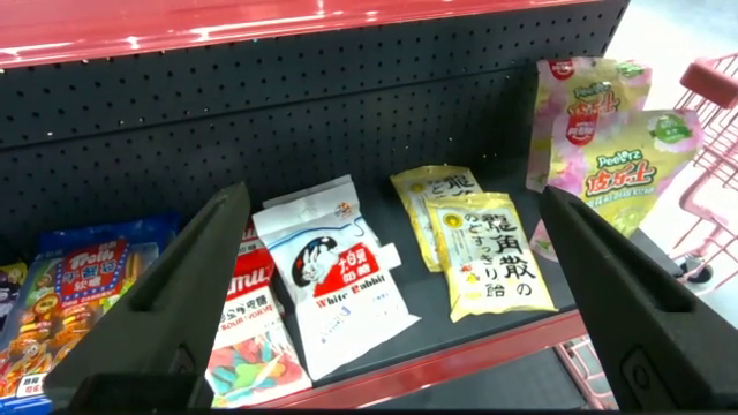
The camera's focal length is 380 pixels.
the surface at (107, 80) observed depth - 39.9 cm
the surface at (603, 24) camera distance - 53.5 cm
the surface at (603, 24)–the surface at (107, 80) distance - 64.1 cm
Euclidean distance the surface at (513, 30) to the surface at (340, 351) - 46.5 cm
